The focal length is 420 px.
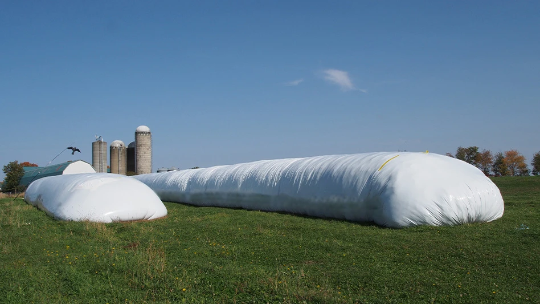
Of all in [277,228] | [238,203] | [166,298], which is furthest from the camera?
[238,203]

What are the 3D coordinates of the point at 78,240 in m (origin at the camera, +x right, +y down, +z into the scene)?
(-3.88, 1.81, 8.44)

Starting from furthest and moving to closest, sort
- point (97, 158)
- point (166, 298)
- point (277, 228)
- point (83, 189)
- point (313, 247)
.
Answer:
point (97, 158)
point (83, 189)
point (277, 228)
point (313, 247)
point (166, 298)

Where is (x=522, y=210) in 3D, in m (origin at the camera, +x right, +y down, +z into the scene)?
(6.71, 1.56, 11.06)

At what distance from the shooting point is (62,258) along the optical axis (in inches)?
267

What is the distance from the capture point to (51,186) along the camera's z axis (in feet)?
49.1

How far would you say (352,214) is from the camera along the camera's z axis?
10.8 m

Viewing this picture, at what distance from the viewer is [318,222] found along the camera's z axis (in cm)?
1055

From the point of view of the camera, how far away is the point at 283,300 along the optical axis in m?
4.66

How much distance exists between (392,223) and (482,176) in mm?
2990

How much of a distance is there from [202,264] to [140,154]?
111ft

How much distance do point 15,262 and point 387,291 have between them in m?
5.56

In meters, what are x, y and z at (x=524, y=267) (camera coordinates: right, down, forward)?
(3.46, 1.58, 5.66)

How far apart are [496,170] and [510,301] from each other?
5115 centimetres

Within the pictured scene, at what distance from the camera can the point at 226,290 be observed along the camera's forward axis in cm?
505

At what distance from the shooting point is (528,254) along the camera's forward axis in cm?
633

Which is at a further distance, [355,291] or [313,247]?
[313,247]

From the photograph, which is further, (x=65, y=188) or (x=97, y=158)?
(x=97, y=158)

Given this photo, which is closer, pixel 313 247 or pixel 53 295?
pixel 53 295

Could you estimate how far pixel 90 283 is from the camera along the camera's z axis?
17.6 ft

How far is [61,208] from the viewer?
12.1 m

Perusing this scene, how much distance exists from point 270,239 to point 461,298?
4.27 metres

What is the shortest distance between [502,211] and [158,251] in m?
8.12
